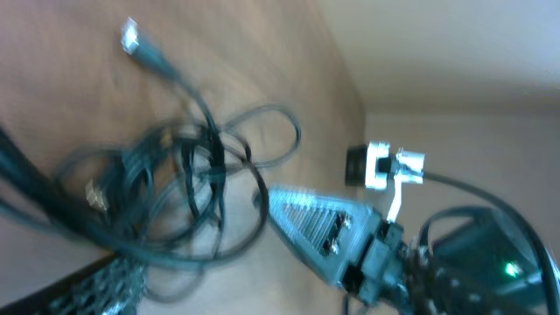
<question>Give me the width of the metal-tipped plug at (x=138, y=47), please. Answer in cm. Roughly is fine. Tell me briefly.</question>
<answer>The estimated width of the metal-tipped plug at (x=138, y=47) is 2 centimeters.</answer>
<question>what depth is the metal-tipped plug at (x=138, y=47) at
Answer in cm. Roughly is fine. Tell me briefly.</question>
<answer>Measured from the camera, the metal-tipped plug at (x=138, y=47) is 21 centimeters away.</answer>
